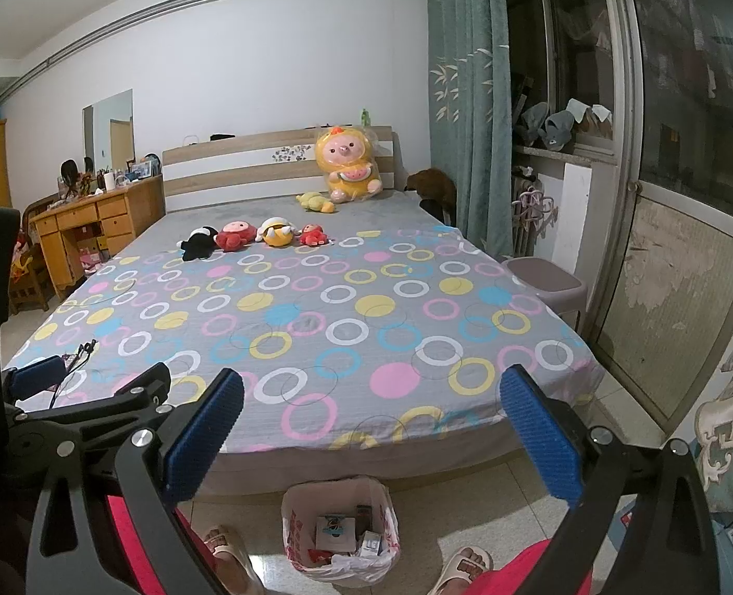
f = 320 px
**Question:** Which of the point at (336, 159) or the point at (330, 317) is the shorter distance from the camera?
**Answer:** the point at (330, 317)

**Question:** the camera and the point at (300, 498) more than 1 foot apart? True or false?
**Answer:** true

**Question:** which of the point at (317, 251) and the point at (429, 218) does the camera see from farther away
**Answer:** the point at (429, 218)

**Question:** What's the camera's distance to the point at (317, 412) (feet)?
**Answer:** 1.8 feet

**Question:** What's the camera depth reading for the point at (195, 121) (feet)?
**Answer:** 6.1 feet

**Question:** how far the point at (195, 121) from the point at (429, 218)
Give it in feet.
**Answer:** 6.0 feet

**Question:** Give the 3D distance separating the point at (330, 317) and the point at (336, 159). Give it in feet.
**Answer:** 4.6 feet

**Question:** I want to know how far the point at (317, 412) is from the point at (317, 251). Give it in feet.
**Answer:** 2.6 feet

